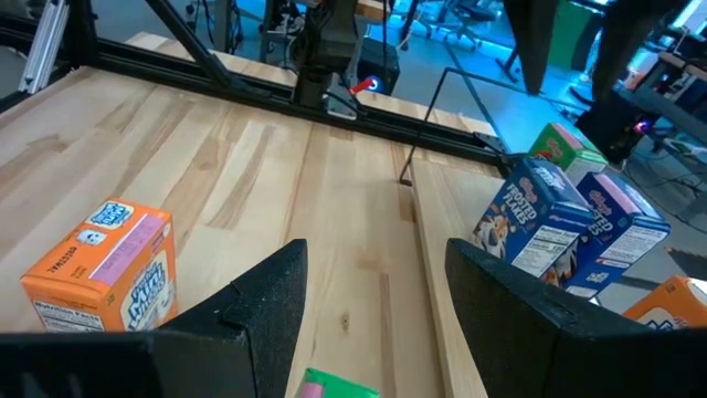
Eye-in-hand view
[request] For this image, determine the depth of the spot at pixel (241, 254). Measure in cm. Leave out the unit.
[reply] 37.4
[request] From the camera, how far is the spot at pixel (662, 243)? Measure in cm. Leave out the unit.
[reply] 221.4
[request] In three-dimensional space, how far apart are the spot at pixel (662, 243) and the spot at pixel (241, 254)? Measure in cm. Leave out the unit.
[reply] 276.8
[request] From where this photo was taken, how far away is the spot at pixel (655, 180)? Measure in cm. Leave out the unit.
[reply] 296.4
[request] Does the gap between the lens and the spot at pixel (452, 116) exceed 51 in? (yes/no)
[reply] No
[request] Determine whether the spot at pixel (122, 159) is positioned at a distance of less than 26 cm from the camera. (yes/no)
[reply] No
